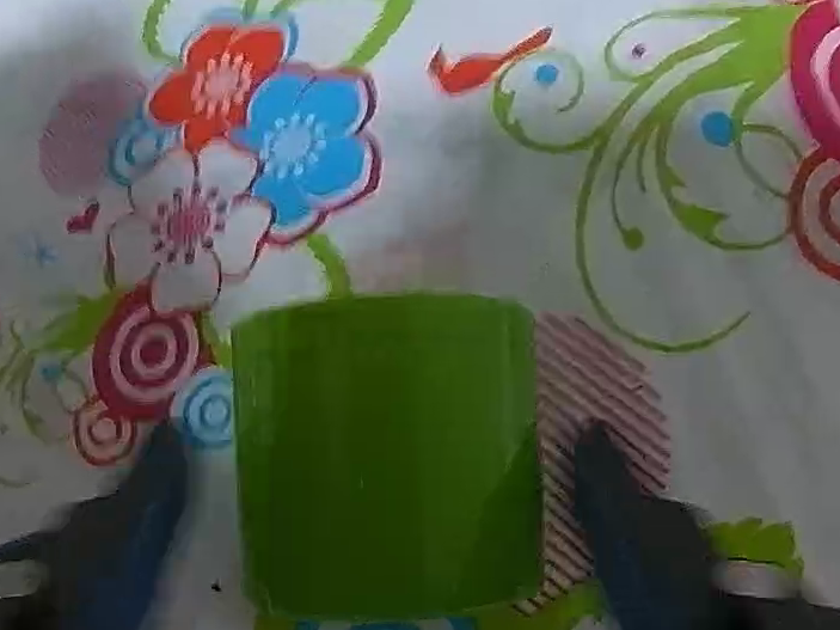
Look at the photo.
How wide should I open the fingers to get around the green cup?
Around 44 millimetres
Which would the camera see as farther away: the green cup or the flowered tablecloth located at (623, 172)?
The flowered tablecloth
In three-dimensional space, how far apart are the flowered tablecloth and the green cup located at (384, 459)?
Around 91 millimetres
